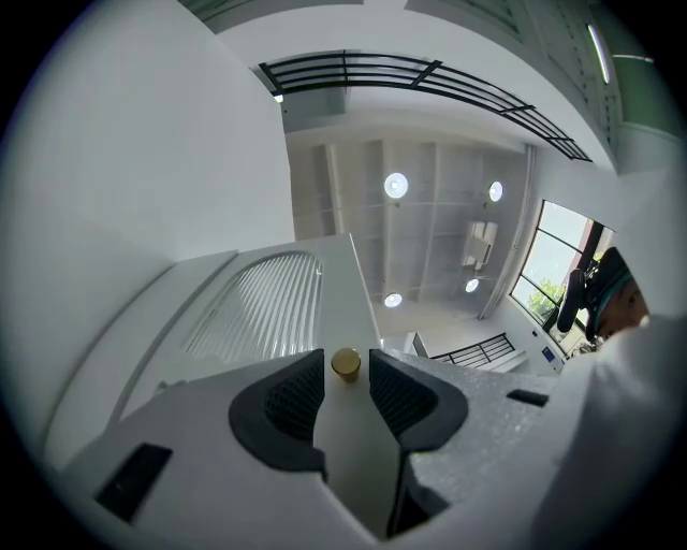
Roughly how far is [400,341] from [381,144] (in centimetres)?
654.3

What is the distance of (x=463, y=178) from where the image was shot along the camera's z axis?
11.899 ft

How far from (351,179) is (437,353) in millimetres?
6095

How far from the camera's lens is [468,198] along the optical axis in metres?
3.869

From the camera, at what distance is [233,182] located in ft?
2.192

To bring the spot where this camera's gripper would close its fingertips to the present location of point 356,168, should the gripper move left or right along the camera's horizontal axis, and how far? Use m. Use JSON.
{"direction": "right", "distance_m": 0.238}

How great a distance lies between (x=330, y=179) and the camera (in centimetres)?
390.9

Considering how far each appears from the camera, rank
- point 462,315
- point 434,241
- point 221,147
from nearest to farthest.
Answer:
1. point 221,147
2. point 434,241
3. point 462,315

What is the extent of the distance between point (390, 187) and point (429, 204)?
5.655ft

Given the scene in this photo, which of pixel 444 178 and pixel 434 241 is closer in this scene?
pixel 444 178

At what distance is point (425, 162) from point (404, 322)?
5.470 metres

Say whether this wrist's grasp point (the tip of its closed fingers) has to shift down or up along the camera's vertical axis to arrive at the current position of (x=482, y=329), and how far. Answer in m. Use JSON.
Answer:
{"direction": "down", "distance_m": 2.111}

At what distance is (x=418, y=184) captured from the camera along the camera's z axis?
390.6 centimetres

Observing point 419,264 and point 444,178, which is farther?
point 419,264

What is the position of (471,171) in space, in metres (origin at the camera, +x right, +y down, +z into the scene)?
(3.520, -2.845, 3.476)

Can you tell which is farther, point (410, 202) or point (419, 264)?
point (419, 264)

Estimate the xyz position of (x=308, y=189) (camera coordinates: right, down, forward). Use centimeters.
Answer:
(-104.0, -220.6, 401.8)

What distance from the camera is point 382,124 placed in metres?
2.571

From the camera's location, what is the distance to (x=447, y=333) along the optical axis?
5.321m

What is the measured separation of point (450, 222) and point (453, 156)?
1.920m

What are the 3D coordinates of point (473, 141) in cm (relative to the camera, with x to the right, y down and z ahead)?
(337.8, -348.9, 293.7)

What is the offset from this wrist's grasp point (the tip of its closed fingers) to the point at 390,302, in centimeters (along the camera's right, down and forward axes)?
(129.4, 88.4, 467.8)

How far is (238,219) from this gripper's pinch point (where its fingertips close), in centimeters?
90.6

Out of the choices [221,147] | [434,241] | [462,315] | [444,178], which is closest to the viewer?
[221,147]

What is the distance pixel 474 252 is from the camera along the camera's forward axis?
4.218 metres

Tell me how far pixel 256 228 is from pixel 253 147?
22.93 inches

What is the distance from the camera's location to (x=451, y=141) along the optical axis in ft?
9.916
